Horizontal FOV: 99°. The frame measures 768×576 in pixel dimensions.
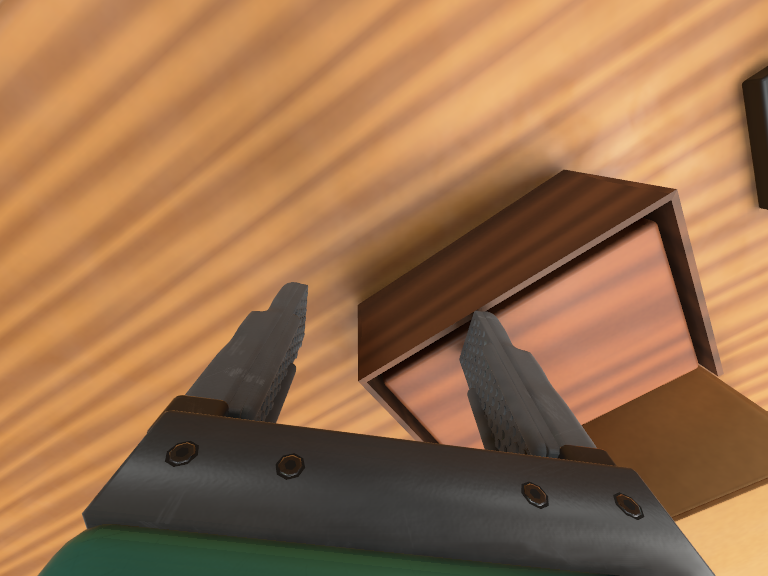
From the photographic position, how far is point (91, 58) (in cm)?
16.3

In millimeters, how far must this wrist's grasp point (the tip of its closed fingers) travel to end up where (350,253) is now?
79

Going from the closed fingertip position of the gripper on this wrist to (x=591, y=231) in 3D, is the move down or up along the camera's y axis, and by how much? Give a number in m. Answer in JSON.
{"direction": "up", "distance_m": 0.041}

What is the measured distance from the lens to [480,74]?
0.587 ft

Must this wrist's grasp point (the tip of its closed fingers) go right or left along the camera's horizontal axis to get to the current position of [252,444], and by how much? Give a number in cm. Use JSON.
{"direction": "left", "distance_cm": 2.5}

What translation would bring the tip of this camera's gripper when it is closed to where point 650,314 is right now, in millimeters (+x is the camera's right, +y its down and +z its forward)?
(132, -3, 12)

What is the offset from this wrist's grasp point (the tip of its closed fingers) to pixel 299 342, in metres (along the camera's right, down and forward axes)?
(-0.039, 0.007, -0.010)

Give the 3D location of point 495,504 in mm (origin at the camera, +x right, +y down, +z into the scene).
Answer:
(19, 37, 55)

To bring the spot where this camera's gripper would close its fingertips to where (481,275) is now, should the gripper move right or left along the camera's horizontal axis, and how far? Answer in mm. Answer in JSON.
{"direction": "right", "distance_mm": 49}

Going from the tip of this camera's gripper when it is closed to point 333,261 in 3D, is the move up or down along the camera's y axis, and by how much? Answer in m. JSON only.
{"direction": "up", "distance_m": 0.034}

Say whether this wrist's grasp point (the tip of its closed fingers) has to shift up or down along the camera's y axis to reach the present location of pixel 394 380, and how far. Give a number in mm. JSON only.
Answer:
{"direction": "down", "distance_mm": 31}

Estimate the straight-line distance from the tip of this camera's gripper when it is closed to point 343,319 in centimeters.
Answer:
9.1

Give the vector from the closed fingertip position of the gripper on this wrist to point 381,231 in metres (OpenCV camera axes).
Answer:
(-0.003, -0.053, 0.060)

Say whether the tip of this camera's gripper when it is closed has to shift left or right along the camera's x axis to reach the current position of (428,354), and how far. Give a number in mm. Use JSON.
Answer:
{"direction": "right", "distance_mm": 21}

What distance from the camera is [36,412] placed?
25.3 centimetres

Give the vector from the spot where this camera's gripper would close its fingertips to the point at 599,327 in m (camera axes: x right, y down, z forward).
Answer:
(0.107, 0.003, 0.013)

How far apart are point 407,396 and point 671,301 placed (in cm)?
14.0

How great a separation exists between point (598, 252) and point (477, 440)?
0.405 feet

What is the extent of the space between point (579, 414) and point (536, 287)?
92mm

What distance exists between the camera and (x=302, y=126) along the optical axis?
0.183 meters
